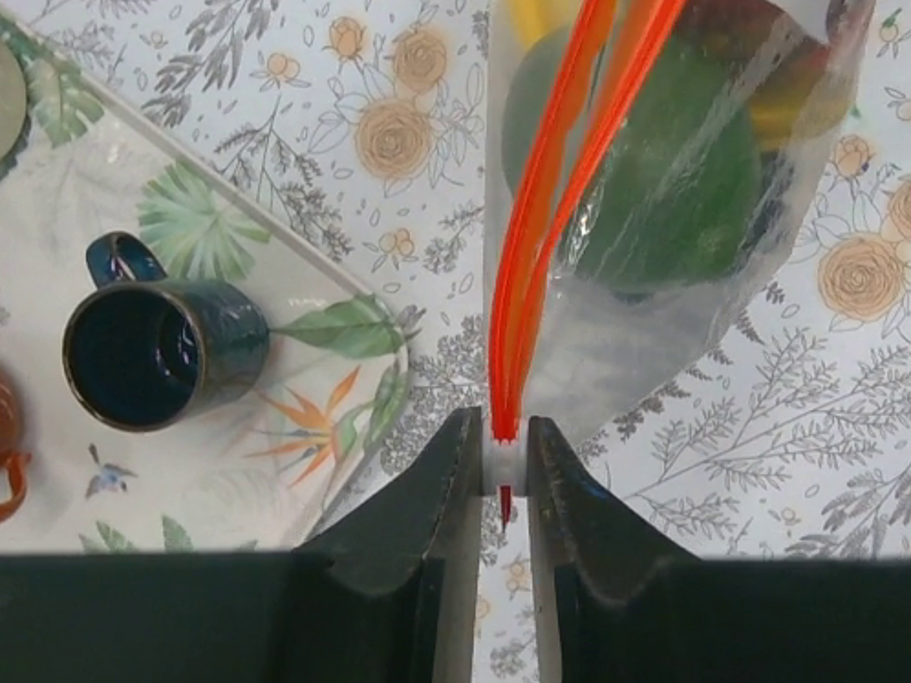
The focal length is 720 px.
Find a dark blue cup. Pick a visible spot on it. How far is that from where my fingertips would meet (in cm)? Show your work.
Where the fingertips would meet: pixel (504, 429), depth ≈ 14.9 cm
Dark blue cup: pixel (161, 348), depth ≈ 34.5 cm
Forward = object depth - fingertip depth = 34.5 - 14.9 = 19.6 cm
Right of the fingertips ≈ -16.7 cm
Down from the fingertips ≈ -1.5 cm
Straight-line distance = sqrt(forward^2 + right^2 + down^2) = sqrt(19.6^2 + (-16.7)^2 + (-1.5)^2) = 25.8 cm
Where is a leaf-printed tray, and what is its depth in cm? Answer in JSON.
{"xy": [242, 477], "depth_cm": 38.3}
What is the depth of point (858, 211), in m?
0.338
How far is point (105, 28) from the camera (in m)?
0.373
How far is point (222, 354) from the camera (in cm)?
31.3
